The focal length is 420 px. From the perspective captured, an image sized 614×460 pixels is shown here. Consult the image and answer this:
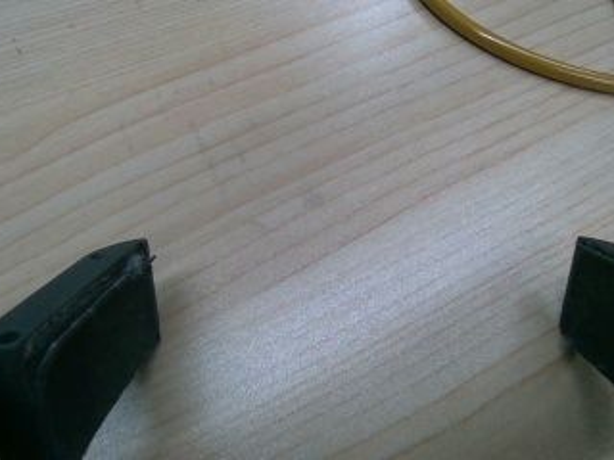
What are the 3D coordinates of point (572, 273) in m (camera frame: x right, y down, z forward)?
(0.058, 0.009, 0.089)

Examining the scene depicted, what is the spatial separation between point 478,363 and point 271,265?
0.068 meters

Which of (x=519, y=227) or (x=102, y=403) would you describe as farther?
(x=519, y=227)

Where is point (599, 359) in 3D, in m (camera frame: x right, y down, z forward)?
(0.061, 0.027, 0.084)

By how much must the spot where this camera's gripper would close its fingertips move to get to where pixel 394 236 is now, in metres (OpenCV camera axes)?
(0.016, -0.005, 0.021)

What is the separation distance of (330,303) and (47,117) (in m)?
0.124

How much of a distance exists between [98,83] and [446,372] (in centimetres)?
16.0

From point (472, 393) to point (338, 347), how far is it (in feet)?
0.130

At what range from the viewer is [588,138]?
15.0 centimetres

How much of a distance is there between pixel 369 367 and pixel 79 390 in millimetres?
76

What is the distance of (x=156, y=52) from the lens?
0.548 ft

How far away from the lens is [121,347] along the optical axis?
0.263 feet

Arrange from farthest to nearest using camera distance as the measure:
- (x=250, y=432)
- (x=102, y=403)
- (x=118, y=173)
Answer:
(x=118, y=173) → (x=250, y=432) → (x=102, y=403)

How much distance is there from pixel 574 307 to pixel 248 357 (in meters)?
0.083

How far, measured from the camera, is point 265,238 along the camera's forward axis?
134mm

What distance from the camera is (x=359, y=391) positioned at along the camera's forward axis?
11.6 cm

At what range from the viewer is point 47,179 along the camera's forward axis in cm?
14.3

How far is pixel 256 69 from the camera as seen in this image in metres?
0.163

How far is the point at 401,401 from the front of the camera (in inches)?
4.53

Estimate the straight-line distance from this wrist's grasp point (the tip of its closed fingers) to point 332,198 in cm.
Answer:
3.2

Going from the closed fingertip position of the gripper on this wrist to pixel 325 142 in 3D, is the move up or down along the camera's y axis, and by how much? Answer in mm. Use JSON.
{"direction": "up", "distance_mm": 39}

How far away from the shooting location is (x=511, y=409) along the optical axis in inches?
4.49

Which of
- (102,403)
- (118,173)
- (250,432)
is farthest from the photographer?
(118,173)

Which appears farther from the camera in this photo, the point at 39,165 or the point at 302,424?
the point at 39,165

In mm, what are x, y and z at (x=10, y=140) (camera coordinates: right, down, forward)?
(-105, -32, 149)

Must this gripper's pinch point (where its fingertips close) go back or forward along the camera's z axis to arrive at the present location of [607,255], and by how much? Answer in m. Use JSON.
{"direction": "back", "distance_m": 0.034}
